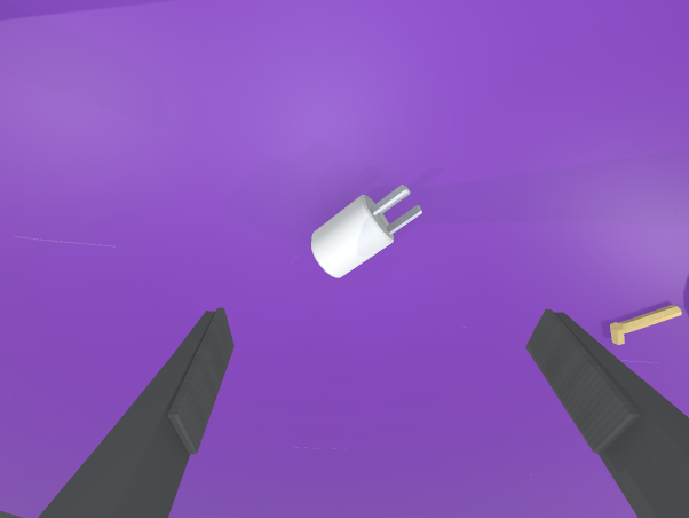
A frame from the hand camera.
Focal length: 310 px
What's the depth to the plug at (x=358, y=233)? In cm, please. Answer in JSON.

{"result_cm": 13.5}

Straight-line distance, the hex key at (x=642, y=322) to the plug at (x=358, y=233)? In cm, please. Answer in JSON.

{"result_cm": 21.1}

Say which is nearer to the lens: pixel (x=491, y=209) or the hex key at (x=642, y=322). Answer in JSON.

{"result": "pixel (x=491, y=209)"}

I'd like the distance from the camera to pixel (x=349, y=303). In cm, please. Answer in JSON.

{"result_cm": 19.7}

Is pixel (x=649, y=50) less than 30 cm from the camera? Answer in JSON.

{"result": true}

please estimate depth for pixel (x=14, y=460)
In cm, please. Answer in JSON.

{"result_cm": 30.2}

